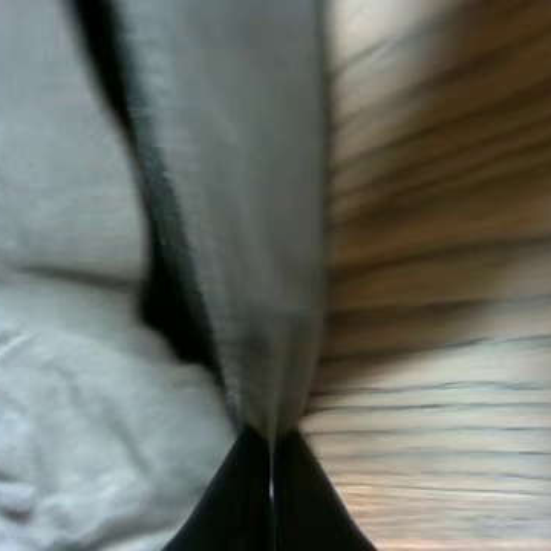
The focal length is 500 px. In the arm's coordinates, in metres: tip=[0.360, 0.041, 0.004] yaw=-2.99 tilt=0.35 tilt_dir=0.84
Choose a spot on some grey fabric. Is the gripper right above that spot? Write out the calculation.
Grey fabric: pixel (92, 423)
Going straight down, the gripper lands at: (280, 419)
Offset right in the picture ≈ -0.045 m
Offset up in the picture ≈ -0.013 m
Picture right, in the arm's axes = (cos(yaw), sin(yaw)) = (cos(-2.99), sin(-2.99)) = (-0.989, -0.151)
Picture up, in the arm's axes = (-sin(yaw), cos(yaw)) = (0.151, -0.989)
Move = offset right × picture right + offset up × picture up = -0.045 × (-0.989, -0.151) + (-0.013) × (0.151, -0.989) = (0.043, 0.020) m
Goal = tip + move = (0.360, 0.041) + (0.043, 0.020) = (0.403, 0.061) m
Length of the move = √(0.043² + 0.020²) = 0.047 m
Lined up (within 0.02 m)? 0.047 ≥ 0.02, so no
